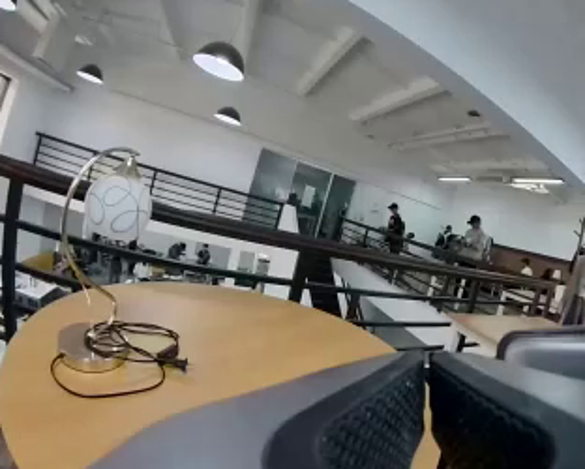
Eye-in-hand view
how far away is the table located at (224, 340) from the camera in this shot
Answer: Around 78.2 cm.
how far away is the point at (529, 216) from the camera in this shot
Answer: Around 437.4 cm.
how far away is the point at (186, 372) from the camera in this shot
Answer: Around 61.1 cm.
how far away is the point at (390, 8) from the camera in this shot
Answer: Around 122.1 cm.
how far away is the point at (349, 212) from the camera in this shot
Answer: Around 645.9 cm.
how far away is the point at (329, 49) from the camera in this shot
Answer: Around 419.1 cm.
